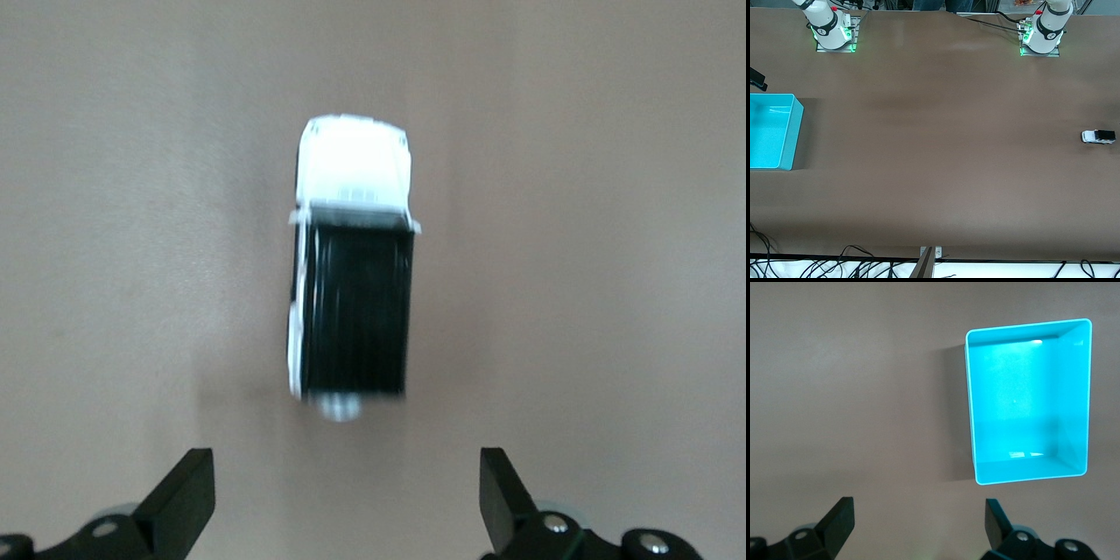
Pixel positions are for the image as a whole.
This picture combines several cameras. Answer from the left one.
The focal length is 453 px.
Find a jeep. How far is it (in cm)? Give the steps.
Location: (352, 272)
Edges: (294, 266), (412, 269)
Span in the image = sqrt((412 - 294)**2 + (269 - 266)**2) = 118 px
Actual span ~ 3.8 cm
Depth = focal length * actual span / span in the image = 453 * 3.8 / 118 = 14.6 cm
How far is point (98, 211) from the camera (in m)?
0.196
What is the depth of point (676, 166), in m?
0.251
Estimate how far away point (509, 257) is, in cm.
23.5
